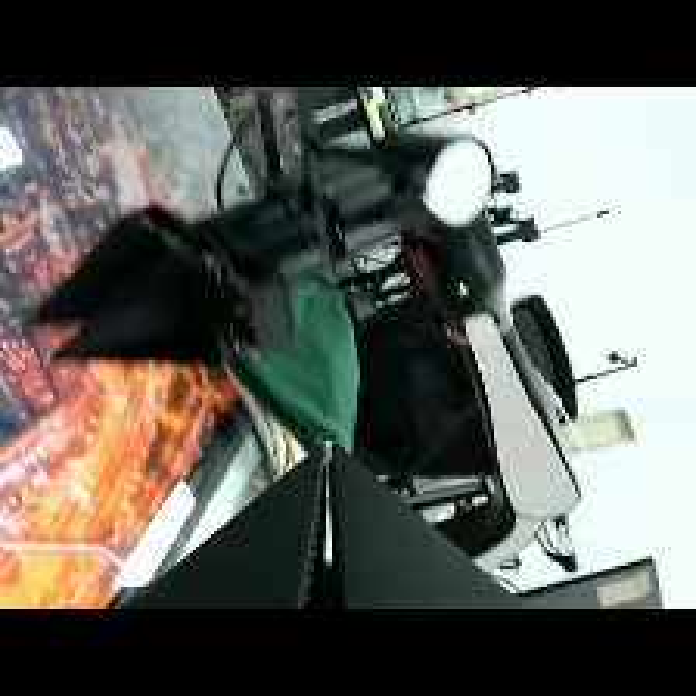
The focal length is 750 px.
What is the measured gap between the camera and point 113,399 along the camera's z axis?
65.4cm

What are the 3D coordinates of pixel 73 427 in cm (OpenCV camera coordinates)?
(-19.9, 5.3, 58.9)

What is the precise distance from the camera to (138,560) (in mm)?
641

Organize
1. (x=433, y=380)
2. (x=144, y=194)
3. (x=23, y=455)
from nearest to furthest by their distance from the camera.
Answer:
(x=23, y=455) → (x=144, y=194) → (x=433, y=380)

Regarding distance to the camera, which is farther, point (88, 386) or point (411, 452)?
point (411, 452)

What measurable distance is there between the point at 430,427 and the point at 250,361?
0.943 m

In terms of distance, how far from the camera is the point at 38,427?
549 millimetres

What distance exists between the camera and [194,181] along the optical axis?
935 mm

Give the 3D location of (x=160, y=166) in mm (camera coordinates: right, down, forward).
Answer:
(-188, -222, 851)

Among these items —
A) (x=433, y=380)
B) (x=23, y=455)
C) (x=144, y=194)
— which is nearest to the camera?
(x=23, y=455)

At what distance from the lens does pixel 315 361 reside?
96.0 cm

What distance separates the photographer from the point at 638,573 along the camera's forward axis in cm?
150.8

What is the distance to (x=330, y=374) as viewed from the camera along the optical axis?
98.6 centimetres

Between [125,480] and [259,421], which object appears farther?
[259,421]

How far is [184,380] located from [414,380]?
102.0 centimetres

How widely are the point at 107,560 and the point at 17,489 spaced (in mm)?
115

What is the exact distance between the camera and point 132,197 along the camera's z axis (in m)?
0.771

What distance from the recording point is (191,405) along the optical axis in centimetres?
79.3

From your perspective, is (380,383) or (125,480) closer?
(125,480)

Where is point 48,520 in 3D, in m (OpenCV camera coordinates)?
(-0.199, 0.116, 0.538)

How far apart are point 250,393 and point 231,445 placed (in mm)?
76
